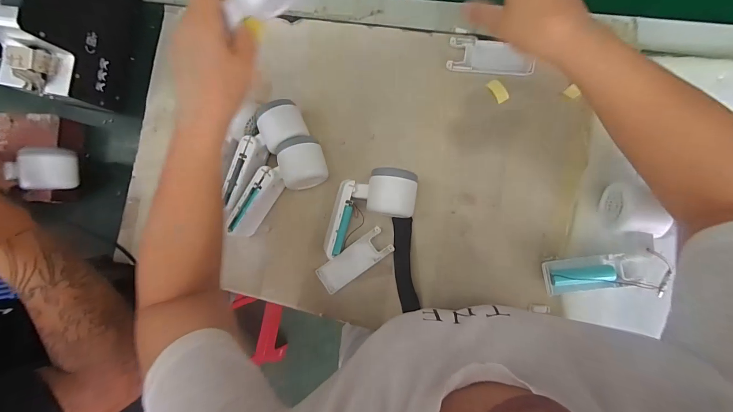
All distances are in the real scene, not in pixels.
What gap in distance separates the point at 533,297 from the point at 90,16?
2.247 ft

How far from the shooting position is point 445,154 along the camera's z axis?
0.427 meters

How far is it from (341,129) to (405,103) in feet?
0.306

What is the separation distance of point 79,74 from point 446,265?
558 millimetres

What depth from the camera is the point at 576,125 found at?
392 mm

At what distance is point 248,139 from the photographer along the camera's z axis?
1.401 feet

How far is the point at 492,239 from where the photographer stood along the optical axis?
0.408 metres

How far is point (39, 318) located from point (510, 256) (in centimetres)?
55.8

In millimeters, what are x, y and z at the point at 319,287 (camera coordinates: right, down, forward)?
(-64, 111, 439)

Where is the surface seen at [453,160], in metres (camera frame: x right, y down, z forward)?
(0.114, -0.059, 0.423)

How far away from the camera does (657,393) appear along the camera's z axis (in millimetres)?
193

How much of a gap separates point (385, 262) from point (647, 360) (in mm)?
267

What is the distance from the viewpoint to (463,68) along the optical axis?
16.42 inches

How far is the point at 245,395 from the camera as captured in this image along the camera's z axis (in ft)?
0.832

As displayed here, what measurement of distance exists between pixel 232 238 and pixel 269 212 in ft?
0.217

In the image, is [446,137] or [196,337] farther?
[446,137]

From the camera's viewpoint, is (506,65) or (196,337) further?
(506,65)

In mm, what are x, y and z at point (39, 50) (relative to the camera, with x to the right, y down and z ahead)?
(-436, -207, 430)

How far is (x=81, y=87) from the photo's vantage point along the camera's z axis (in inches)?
17.53

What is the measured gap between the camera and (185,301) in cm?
32.6
